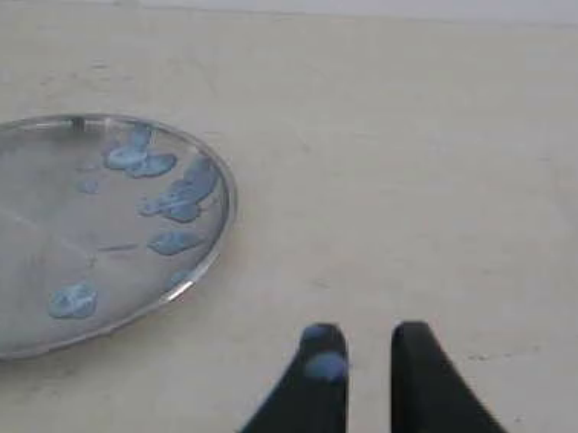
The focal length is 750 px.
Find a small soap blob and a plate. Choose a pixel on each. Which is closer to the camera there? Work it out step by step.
Small soap blob: at (75, 303), depth ≈ 34.3 cm
Plate: at (45, 231), depth ≈ 38.6 cm
Comparison: 34.3 < 38.6
Answer: small soap blob
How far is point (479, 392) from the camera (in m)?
0.316
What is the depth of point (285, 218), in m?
0.412
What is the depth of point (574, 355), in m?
0.337
